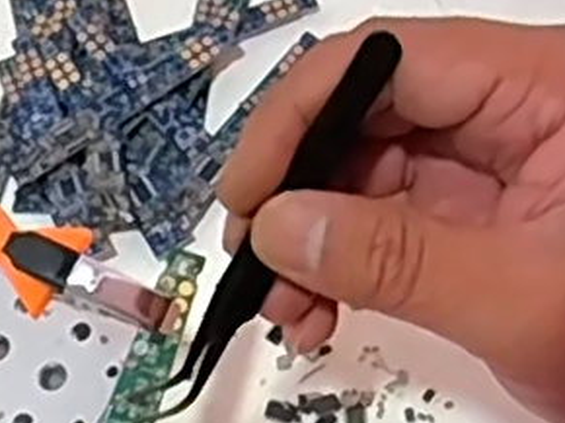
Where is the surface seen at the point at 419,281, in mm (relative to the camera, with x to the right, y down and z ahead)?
(28, 14, 219)

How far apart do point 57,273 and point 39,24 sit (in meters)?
0.196

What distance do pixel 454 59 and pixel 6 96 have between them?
25.0cm

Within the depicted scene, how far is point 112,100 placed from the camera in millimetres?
417

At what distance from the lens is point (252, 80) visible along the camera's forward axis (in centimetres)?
43.9

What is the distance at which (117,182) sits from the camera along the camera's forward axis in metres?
0.404

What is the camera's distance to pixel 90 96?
16.60 inches

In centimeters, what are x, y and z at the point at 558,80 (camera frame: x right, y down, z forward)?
(5.7, -2.7, 22.9)

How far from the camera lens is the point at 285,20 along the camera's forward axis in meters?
0.450

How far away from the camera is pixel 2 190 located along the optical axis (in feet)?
1.382

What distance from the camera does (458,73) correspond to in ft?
0.756

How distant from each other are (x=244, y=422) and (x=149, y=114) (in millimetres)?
124

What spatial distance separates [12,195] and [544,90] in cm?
24.6

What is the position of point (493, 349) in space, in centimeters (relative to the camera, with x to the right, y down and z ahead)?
(4.3, 2.8, 22.0)

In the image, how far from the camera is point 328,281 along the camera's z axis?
22.9 cm

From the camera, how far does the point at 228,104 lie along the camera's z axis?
43.6cm
